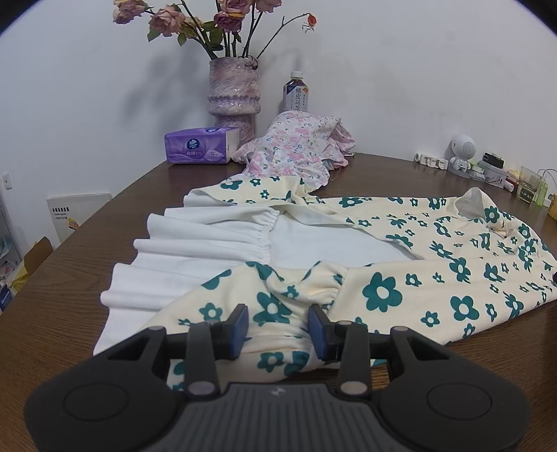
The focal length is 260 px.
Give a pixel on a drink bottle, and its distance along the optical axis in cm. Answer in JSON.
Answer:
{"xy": [297, 92], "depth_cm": 54.5}

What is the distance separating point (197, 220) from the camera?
255mm

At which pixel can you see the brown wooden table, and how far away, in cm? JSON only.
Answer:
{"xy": [67, 263], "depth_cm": 21.1}

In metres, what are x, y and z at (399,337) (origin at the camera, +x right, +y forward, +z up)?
(0.043, 0.082, -0.031)

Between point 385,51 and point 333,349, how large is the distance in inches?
30.80

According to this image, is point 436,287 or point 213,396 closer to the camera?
point 213,396

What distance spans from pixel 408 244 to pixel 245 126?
1.614ft

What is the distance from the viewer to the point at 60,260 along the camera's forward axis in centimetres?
21.5

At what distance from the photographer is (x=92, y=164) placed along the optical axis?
71.7 centimetres

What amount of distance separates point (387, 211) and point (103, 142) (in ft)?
2.891

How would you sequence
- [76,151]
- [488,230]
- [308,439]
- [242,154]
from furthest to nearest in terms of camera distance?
[76,151] → [242,154] → [488,230] → [308,439]

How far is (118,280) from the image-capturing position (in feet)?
0.534

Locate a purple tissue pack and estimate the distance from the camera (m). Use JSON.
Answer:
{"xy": [199, 146], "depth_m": 0.460}

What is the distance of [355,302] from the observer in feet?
0.561

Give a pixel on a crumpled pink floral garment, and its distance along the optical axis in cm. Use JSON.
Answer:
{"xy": [295, 146], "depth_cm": 44.5}

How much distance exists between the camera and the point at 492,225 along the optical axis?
0.995 feet

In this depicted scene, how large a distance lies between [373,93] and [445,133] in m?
0.273

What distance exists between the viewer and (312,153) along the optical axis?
434mm

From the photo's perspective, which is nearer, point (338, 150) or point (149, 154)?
point (338, 150)

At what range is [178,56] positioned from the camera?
0.541m

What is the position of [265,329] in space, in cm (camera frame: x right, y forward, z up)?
(-0.8, 15.4, -4.7)
